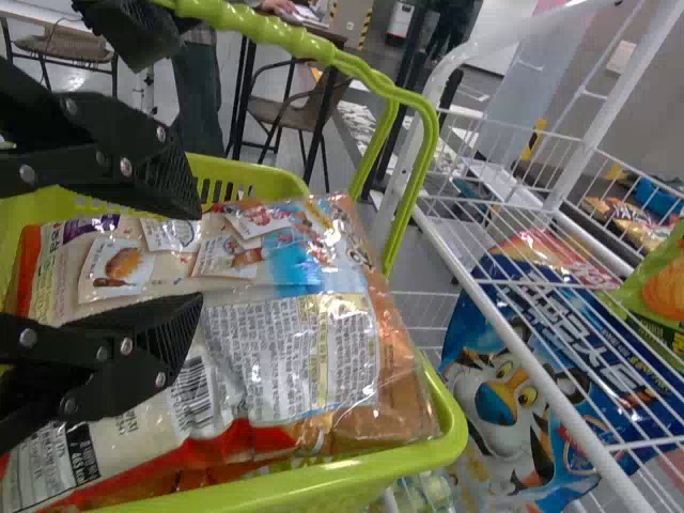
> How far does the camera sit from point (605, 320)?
Roughly 43.4cm.
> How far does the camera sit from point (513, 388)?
Roughly 46.0cm.
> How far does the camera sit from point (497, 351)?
Roughly 48.8cm.
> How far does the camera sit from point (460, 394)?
Roughly 51.9cm.
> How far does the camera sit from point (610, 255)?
Roughly 50.4cm.
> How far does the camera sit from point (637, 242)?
Roughly 104.0cm.
